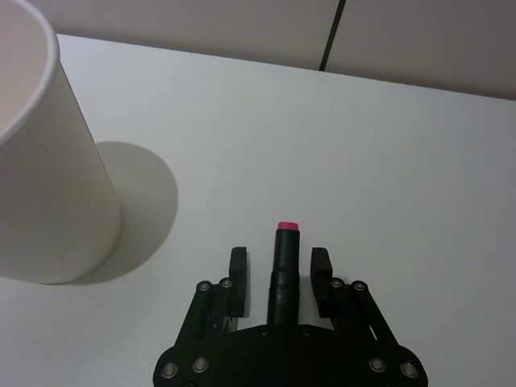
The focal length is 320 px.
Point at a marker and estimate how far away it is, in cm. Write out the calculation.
Pixel: (284, 290)
Opposite edges: (271, 272), (299, 274)
Size in pixels = √((299 - 271)² + (274 - 272)²) = 28 px
Actual size ≈ 1.5 cm
Depth = focal length · actual size / size in pixels = 320 · 1.5 / 28 = 17.1 cm
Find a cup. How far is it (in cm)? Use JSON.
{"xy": [60, 207], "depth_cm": 11.4}
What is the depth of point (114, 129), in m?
0.217
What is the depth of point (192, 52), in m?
0.266
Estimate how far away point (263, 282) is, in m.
0.177
